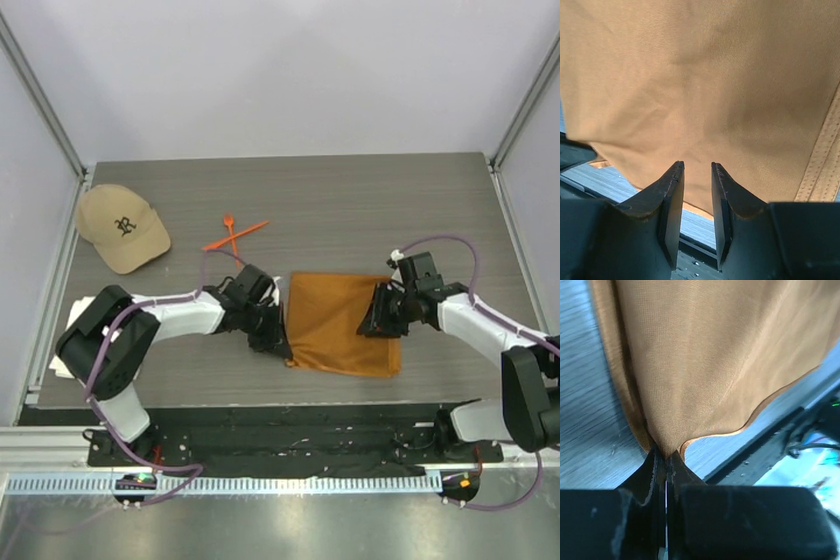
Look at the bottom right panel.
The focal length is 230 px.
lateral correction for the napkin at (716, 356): right
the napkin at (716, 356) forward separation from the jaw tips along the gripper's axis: 39 millimetres
